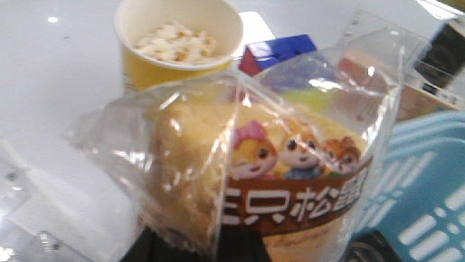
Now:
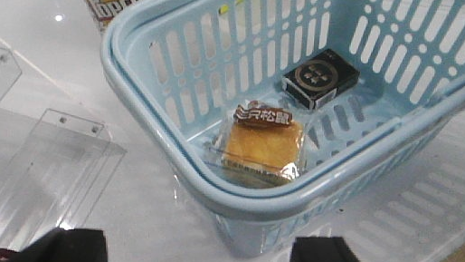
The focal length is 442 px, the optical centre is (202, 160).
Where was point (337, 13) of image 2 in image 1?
[404, 203]
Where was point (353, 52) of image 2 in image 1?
[404, 242]
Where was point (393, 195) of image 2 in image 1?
out of view
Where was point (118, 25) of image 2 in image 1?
hidden
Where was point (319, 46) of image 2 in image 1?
[369, 225]
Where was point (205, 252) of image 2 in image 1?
out of view
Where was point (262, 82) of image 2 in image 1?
hidden
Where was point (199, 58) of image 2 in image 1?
hidden
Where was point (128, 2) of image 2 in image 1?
hidden
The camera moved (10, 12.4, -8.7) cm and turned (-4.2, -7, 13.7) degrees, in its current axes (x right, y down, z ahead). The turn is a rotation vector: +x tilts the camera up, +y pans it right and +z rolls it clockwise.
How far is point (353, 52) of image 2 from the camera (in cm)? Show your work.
Same point in image 1: (404, 242)
Lens distortion: small
Without the rotation = (404, 242) rotated by (4.2, 7, -13.7) degrees = (482, 154)
Shift in x = 482 − 353 = 129 px
Pixels from centre = 482 − 202 = 280 px
Depth = (focal length × move right − pixels from centre × move ahead) ÷ shift = (442 × 10 − 280 × (-8.7)) ÷ 129 = (4420 − (-2436)) ÷ 129 = 6856 ÷ 129 = 53.1 cm
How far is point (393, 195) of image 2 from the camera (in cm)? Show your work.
Same point in image 1: out of view, so can't triangulate
Estimated depth ≈ 46.9 cm
